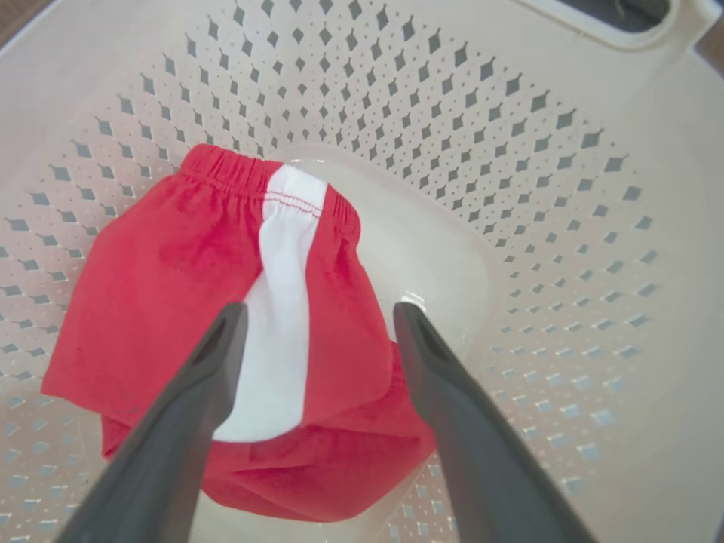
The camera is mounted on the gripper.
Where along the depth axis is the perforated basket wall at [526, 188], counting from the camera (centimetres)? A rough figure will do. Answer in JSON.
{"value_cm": 17}
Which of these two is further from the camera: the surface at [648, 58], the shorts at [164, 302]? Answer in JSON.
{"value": "shorts at [164, 302]"}
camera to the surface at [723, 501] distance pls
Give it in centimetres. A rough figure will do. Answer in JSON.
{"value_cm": 9}
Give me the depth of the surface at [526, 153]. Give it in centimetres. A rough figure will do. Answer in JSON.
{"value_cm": 16}
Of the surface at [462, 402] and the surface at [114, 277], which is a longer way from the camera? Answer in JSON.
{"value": "surface at [114, 277]"}
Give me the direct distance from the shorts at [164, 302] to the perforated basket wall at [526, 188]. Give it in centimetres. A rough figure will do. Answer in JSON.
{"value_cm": 16}
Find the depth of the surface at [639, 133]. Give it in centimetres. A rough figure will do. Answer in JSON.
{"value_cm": 13}
